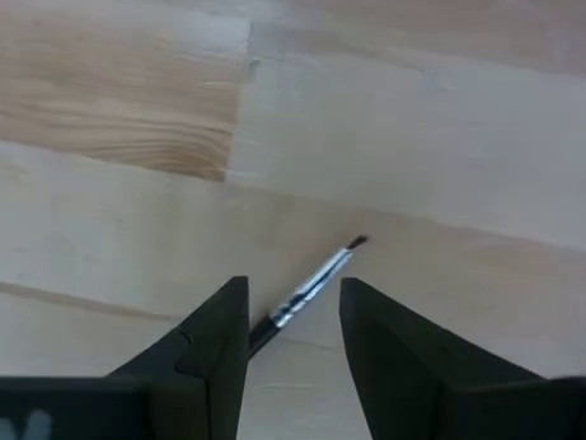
In this picture, how far from the camera is the brush located at (308, 294)?
Answer: Around 123 millimeters.
how far away is pixel (328, 201) from the camera in this shot
Answer: Around 117 millimeters.
Please report the distance between the lens and pixel (267, 68).
Answer: Around 109 millimeters.
Give the depth of pixel (272, 28) relative to the camera.
Answer: Around 107 millimeters.
does the camera sit more than 90 millimeters from pixel (483, 291)
Answer: Yes.
Based on this photo, what's the distance between pixel (374, 78) and the brush located at (308, 294)?
Answer: Around 63 millimeters.
